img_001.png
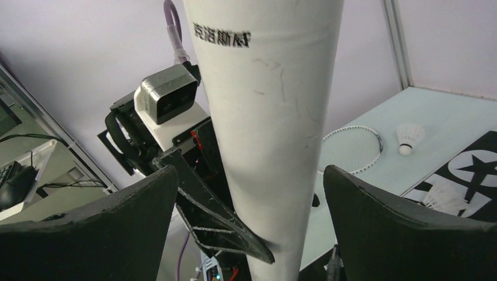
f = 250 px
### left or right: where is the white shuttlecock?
right

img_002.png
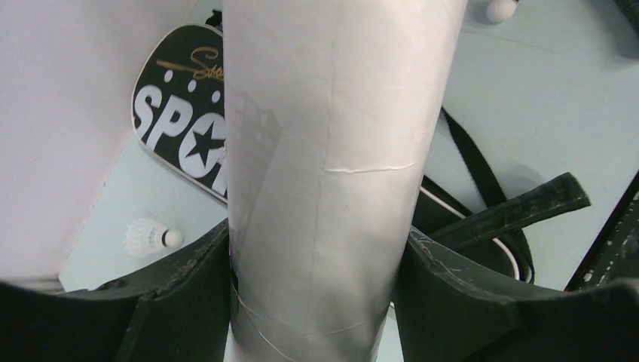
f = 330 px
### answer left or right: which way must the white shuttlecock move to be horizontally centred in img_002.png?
right

